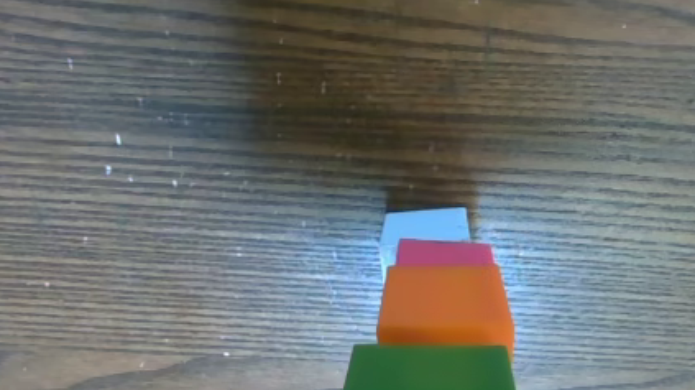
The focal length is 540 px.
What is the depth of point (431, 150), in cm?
16.4
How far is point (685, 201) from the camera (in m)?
0.171
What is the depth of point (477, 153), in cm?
16.5
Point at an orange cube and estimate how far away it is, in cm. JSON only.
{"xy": [446, 303], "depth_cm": 10.2}
